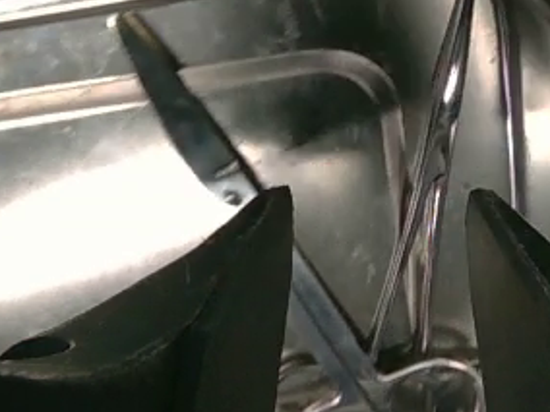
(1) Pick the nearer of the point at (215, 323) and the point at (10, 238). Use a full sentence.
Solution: Measured from the camera, the closer of the point at (215, 323) and the point at (10, 238) is the point at (215, 323).
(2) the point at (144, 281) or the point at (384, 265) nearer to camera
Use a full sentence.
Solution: Of the point at (144, 281) and the point at (384, 265), the lower depth value goes to the point at (144, 281).
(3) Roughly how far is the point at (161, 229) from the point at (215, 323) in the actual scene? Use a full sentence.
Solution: The Euclidean distance from the point at (161, 229) to the point at (215, 323) measures 102 mm.
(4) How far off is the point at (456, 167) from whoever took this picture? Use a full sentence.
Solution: By my estimate, the point at (456, 167) is 172 mm from the camera.
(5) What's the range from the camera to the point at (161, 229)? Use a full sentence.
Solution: The z-distance from the camera to the point at (161, 229) is 187 mm.
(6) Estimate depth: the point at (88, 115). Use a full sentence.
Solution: The estimated depth of the point at (88, 115) from the camera is 172 mm.
